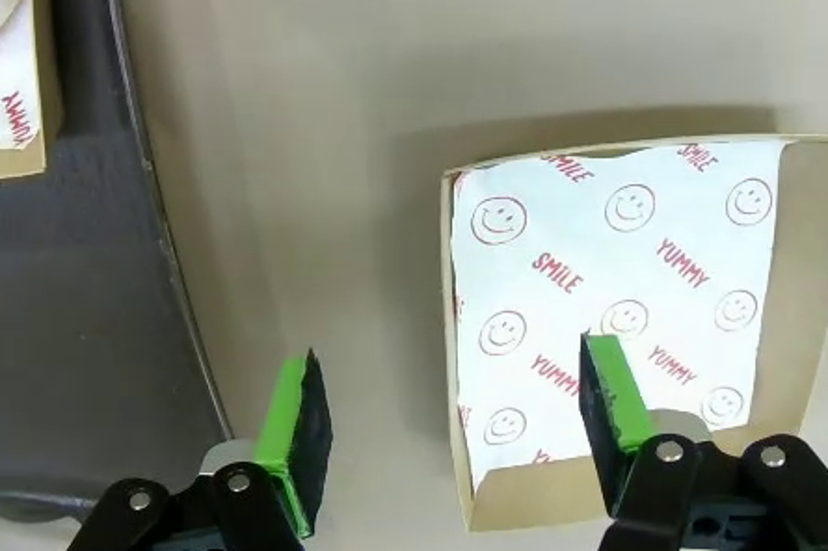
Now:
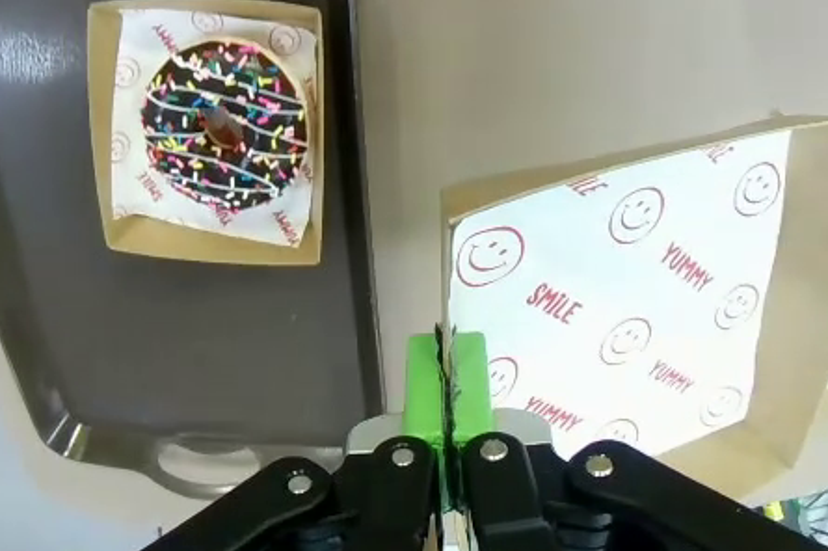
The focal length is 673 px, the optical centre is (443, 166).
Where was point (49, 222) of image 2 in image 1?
out of view
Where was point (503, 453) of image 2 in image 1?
on the gripper
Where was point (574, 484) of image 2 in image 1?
on the gripper
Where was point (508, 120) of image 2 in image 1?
out of view
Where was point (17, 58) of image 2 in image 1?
out of view
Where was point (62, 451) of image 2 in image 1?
out of view
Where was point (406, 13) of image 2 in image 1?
out of view
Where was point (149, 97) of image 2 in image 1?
out of view
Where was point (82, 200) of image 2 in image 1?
out of view
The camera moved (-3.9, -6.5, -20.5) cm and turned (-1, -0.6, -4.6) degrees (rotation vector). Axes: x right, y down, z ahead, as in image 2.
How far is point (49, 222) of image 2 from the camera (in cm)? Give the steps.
Same point in image 1: out of view, so can't triangulate
Depth by eye: about 40.5 cm
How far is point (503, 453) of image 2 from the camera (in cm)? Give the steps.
Same point in image 1: it moves with the camera, so can't triangulate
Depth by eye: about 9.9 cm
